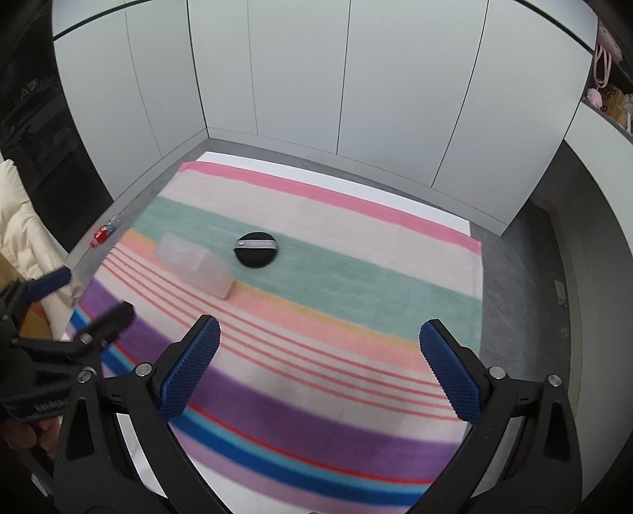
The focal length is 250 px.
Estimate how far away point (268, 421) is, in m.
0.196
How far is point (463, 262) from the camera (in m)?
0.315
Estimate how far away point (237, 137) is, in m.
1.285
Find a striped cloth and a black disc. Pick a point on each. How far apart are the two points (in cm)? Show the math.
Striped cloth: at (319, 407), depth ≈ 20.7 cm
Black disc: at (256, 250), depth ≈ 30.0 cm
Difference in the image plane ≈ 17.5 cm
Depth difference = 30.0 - 20.7 = 9.3 cm
Straight-line distance = √(difference in the image plane² + depth difference²) = √(17.5² + 9.3²) = 19.8 cm
